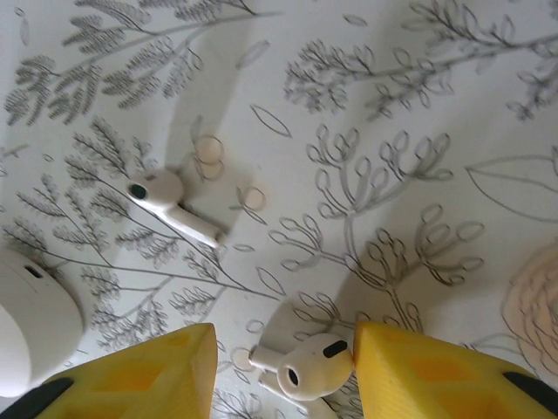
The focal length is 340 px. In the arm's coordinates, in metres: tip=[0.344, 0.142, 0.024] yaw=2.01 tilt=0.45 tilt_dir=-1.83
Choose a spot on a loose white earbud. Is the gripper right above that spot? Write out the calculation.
Loose white earbud: pixel (309, 369)
Spot straight below the gripper: (298, 320)
Gap right in the image: about 0.007 m
Gap up in the image: about -0.007 m
Image right, in the arm's axes = (cos(yaw), sin(yaw)) = (cos(2.01), sin(2.01)) = (-0.425, 0.905)
Image up, in the arm's axes = (-sin(yaw), cos(yaw)) = (-0.905, -0.425)
Move = gap right * image right + gap up * image up = 0.007 * (-0.425, 0.905) + (-0.007) * (-0.905, -0.425) = (0.003, 0.009) m
Goal = tip + move = (0.344, 0.142) + (0.003, 0.009) = (0.347, 0.151) m
Distance to move = sqrt(0.003^2 + 0.009^2) = 0.009 m
Lined up (within 0.02 m)? 0.009 < 0.02, so yes
